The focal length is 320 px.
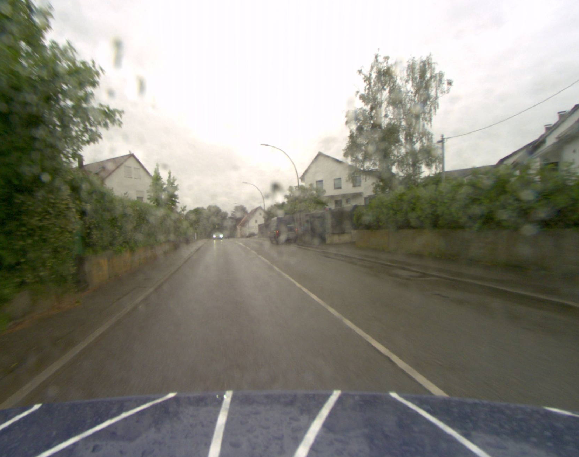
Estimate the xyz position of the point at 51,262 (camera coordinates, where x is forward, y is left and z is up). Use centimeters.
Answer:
(543, 465, -66)

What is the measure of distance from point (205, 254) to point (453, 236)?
45.4ft

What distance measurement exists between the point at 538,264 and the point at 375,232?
8.69 m

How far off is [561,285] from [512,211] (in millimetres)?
2407

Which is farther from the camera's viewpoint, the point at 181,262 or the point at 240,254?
the point at 240,254

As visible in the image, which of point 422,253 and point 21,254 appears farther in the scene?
point 422,253

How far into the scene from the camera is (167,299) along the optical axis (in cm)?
735

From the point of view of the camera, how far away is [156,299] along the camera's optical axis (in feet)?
23.8

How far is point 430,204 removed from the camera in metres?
13.2

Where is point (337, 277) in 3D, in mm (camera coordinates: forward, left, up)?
(10714, -1388, -1581)

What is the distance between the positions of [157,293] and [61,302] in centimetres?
250

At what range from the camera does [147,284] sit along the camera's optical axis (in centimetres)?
887

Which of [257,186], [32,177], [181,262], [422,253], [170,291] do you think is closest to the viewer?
[32,177]

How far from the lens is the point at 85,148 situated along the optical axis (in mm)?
5192

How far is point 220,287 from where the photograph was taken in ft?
29.3

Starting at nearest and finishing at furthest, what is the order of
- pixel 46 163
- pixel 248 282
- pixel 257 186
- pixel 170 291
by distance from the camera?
pixel 46 163 → pixel 170 291 → pixel 248 282 → pixel 257 186

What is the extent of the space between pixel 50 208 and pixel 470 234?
11.5 metres

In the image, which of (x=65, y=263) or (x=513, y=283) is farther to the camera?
(x=513, y=283)

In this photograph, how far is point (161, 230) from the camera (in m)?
16.7

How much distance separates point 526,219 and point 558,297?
2.64 meters

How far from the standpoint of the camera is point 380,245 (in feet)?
55.5

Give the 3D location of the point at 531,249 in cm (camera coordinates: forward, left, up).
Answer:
(930, -584, -52)

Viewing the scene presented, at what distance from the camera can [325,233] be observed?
86.8 feet
